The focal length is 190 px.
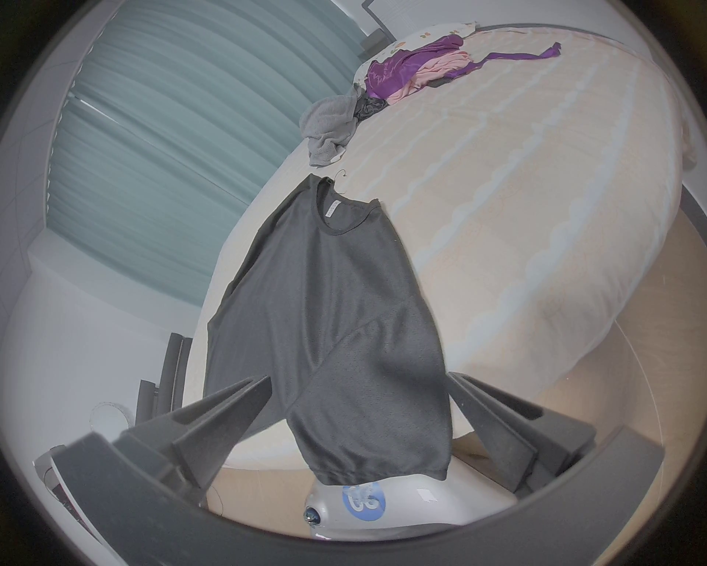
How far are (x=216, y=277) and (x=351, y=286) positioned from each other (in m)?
1.036

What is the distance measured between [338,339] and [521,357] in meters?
0.144

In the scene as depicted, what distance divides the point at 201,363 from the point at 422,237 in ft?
2.493

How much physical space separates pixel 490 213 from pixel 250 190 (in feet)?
5.917

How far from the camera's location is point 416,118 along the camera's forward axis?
26.2cm

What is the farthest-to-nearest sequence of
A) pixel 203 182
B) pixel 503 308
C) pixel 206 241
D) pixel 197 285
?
pixel 197 285, pixel 206 241, pixel 203 182, pixel 503 308

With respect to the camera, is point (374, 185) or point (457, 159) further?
point (374, 185)

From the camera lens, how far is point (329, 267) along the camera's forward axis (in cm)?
23.3

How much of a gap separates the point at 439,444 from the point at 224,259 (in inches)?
46.53

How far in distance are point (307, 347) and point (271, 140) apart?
5.453 ft

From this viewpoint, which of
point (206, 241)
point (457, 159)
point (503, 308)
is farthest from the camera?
point (206, 241)

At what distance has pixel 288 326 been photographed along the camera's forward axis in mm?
239

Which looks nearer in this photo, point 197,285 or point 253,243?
point 253,243

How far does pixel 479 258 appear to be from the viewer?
12.4 cm

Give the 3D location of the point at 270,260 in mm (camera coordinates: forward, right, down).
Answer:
(375, -170, -46)

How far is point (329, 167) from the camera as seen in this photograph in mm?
403

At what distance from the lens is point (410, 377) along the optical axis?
4.69 inches

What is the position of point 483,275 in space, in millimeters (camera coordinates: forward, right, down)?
(118, 92, -5)

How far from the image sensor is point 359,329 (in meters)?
0.163

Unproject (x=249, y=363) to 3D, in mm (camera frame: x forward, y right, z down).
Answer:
(277, -172, 133)

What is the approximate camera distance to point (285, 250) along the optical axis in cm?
34.5

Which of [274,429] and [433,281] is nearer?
[433,281]

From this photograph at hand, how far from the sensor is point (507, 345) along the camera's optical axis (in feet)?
0.308
